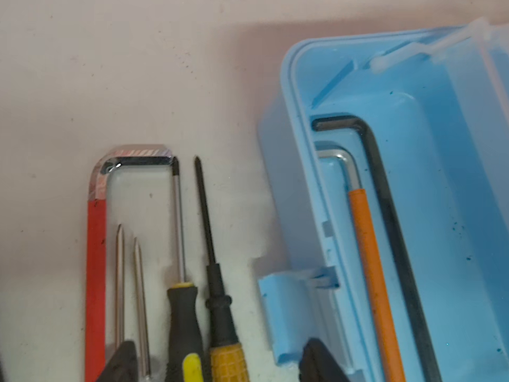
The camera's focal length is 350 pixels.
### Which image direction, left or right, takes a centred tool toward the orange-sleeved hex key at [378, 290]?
right

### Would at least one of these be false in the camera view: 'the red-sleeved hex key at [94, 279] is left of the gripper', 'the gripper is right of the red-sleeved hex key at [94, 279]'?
no

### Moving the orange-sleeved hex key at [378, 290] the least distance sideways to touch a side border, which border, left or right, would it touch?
right

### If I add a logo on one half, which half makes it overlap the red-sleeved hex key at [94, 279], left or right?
left

